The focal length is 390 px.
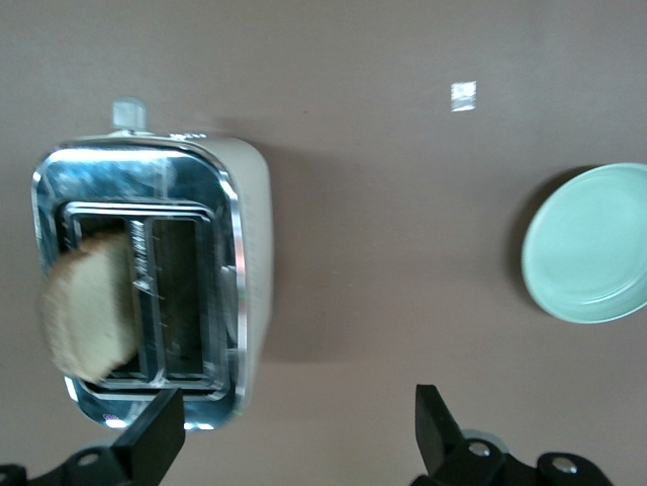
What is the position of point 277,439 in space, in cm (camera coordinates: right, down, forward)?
(-7.1, 27.5, 55.9)

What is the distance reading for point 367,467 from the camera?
0.576 m

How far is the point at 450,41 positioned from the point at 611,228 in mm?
296

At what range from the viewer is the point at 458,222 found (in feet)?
1.552

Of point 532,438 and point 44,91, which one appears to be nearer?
point 44,91

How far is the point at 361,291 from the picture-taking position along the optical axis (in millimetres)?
495

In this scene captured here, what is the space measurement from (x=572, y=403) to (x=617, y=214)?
0.274m

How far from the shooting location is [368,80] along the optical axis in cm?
42.6

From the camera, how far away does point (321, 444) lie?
56.3 centimetres

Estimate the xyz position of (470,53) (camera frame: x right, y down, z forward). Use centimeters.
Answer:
(15.6, -21.0, 42.0)

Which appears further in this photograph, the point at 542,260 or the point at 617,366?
the point at 617,366

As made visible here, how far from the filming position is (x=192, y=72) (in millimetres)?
419

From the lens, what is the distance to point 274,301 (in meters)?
0.496

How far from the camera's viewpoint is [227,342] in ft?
1.026

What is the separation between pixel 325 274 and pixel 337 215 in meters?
0.077

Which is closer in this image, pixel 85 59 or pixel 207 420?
pixel 207 420

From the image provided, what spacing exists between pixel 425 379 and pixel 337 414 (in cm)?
13.2
